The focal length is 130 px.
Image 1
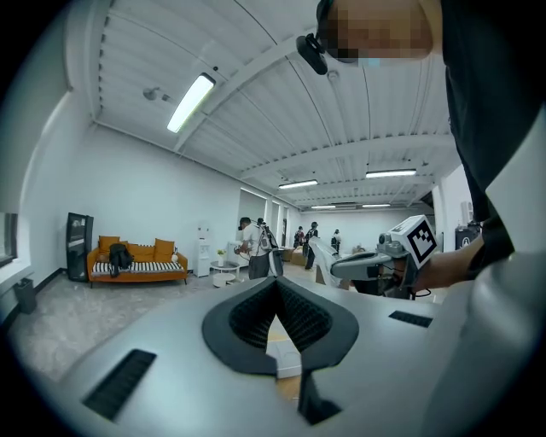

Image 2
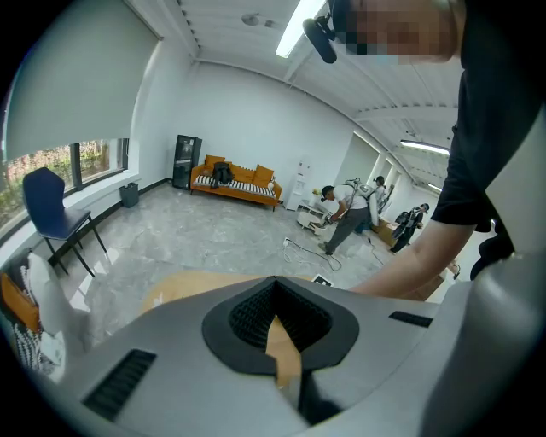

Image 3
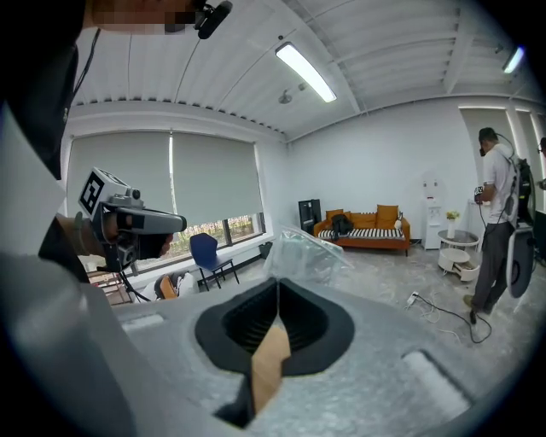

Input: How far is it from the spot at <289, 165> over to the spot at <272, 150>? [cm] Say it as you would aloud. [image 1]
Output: fifty-one centimetres
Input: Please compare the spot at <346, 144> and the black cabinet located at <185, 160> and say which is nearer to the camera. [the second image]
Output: the black cabinet located at <185, 160>
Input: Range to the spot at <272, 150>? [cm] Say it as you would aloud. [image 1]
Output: two hundred seventy centimetres
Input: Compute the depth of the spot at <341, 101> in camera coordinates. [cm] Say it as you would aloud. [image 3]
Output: one hundred ninety-four centimetres
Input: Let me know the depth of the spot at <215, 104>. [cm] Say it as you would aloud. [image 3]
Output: one hundred seventy-four centimetres
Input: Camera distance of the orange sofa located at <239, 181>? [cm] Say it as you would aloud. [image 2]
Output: two hundred seventy centimetres
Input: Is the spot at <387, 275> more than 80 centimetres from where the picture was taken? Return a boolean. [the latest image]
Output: true
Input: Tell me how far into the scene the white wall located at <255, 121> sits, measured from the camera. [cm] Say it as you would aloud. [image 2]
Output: two hundred forty-two centimetres
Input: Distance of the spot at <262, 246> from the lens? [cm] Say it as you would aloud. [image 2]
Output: one hundred sixty-four centimetres
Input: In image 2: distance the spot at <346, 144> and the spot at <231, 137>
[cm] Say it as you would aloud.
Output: three hundred two centimetres
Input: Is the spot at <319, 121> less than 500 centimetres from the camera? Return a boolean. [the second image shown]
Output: true
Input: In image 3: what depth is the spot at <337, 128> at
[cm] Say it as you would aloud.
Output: two hundred fifty-three centimetres
